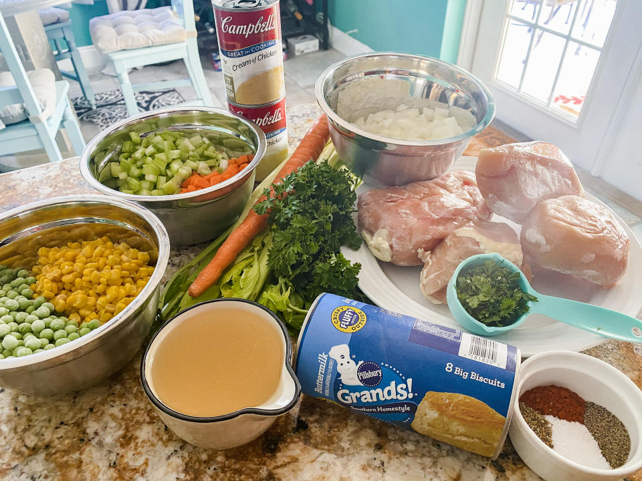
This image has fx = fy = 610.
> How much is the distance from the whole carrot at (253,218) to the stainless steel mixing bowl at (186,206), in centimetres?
6.6
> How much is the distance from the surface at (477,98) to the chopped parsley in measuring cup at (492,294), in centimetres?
21.3
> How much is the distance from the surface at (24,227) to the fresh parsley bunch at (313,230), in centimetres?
24.5
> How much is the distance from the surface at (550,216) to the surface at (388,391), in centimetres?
21.0
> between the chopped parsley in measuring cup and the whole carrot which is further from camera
whole carrot
